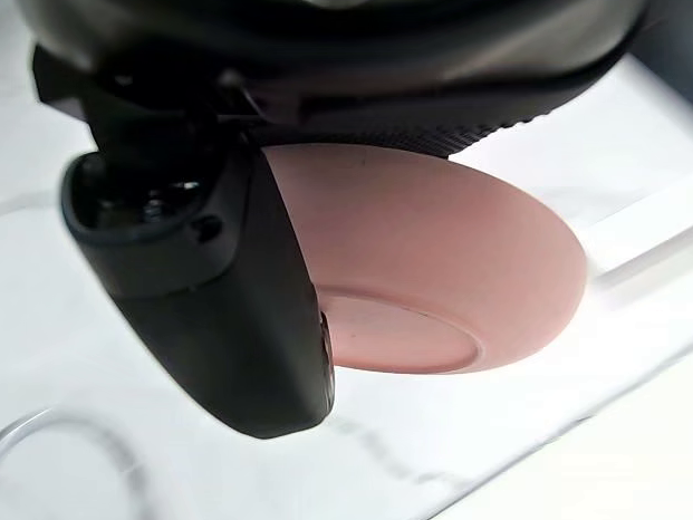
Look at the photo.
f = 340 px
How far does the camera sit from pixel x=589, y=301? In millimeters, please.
Approx. 484 mm.

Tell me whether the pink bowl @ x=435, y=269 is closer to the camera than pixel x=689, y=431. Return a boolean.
True

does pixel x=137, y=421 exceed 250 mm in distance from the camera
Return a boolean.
True

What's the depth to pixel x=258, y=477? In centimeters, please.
Approx. 48.0 cm.

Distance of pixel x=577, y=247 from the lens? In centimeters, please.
Approx. 13.2 cm.

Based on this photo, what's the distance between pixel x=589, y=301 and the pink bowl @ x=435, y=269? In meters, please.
Approx. 0.508 m.

